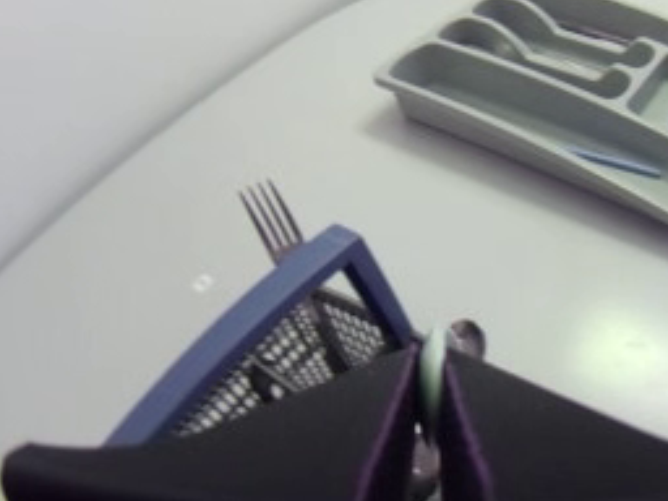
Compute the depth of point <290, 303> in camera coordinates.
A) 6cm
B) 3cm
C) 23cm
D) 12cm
C
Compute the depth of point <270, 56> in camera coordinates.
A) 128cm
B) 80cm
B
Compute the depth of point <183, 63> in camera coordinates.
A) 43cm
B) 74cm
B
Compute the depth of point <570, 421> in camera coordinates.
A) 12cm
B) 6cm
B
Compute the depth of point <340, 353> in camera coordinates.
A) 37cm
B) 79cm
A
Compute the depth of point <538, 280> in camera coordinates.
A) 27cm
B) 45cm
B
